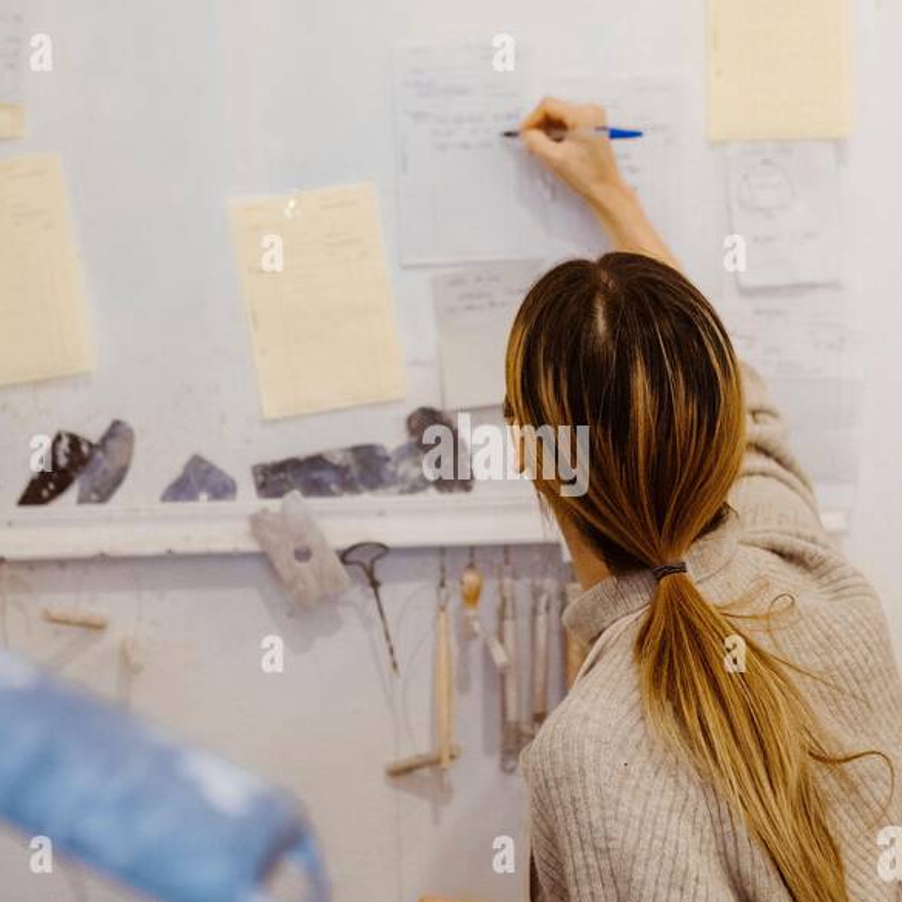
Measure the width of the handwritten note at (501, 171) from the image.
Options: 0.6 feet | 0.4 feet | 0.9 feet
0.9 feet
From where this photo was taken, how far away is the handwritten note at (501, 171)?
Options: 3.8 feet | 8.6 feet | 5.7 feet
8.6 feet
